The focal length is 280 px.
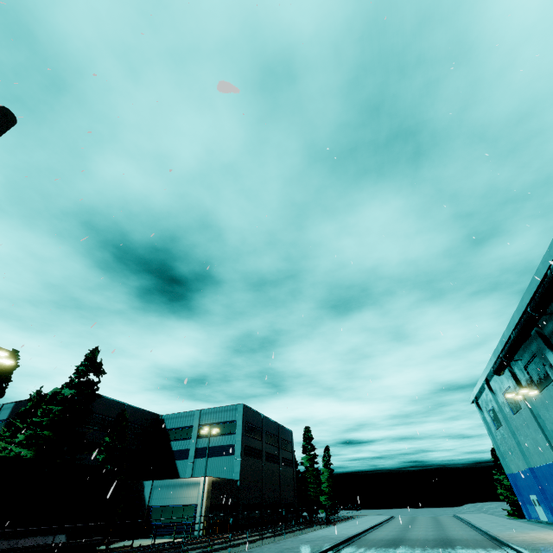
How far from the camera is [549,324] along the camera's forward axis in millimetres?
23109

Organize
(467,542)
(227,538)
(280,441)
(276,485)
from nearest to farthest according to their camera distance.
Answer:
1. (467,542)
2. (227,538)
3. (276,485)
4. (280,441)

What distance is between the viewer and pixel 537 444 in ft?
101

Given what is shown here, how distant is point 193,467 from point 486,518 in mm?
45047

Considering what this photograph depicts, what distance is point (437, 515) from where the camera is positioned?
189 ft

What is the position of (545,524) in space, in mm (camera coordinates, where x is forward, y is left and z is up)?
(32000, -31150, -28750)

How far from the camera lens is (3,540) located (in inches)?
383

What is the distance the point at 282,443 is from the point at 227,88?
2584 inches

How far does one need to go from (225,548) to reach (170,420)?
3201 cm

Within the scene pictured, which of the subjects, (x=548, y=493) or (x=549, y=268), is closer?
(x=549, y=268)

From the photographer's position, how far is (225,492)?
35094mm

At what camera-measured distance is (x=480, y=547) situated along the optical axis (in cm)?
1928

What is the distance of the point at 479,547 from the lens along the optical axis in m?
19.3

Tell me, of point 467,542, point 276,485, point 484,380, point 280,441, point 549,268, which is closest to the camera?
point 549,268

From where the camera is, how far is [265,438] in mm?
49688

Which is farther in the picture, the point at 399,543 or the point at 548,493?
the point at 548,493

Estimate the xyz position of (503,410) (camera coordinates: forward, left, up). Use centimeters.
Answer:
(3728, -3058, -1812)

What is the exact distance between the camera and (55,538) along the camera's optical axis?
11.0m

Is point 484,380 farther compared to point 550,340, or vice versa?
point 484,380

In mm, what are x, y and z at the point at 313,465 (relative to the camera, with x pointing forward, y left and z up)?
(73938, -9820, -50485)

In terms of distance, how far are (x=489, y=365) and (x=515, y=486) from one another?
2055cm

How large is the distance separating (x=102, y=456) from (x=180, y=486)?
1248 centimetres

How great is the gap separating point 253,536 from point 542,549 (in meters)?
22.7
